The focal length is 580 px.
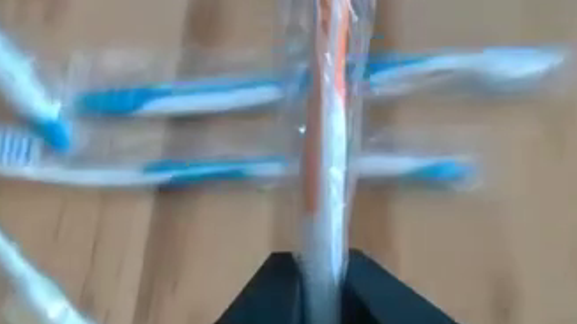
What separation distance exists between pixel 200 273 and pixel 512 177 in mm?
123

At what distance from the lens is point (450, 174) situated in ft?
0.72

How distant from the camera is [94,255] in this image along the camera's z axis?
0.19 m

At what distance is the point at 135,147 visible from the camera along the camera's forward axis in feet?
0.69

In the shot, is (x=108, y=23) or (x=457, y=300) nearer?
(x=457, y=300)

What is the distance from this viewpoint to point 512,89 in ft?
0.78

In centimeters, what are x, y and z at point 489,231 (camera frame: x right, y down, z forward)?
(7.4, 2.6, 21.4)

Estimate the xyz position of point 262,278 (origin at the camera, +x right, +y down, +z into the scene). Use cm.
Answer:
(-0.4, 1.9, 9.1)

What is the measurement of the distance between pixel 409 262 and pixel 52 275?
123mm

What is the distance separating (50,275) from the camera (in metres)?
0.19

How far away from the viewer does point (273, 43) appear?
9.23 inches

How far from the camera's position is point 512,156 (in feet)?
0.74

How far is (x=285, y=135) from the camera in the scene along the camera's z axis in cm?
21.8

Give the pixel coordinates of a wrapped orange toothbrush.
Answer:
[328,87]

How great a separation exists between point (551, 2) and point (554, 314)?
0.453 feet

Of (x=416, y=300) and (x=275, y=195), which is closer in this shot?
(x=416, y=300)

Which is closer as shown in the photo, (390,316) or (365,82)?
(390,316)

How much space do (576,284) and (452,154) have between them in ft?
0.21
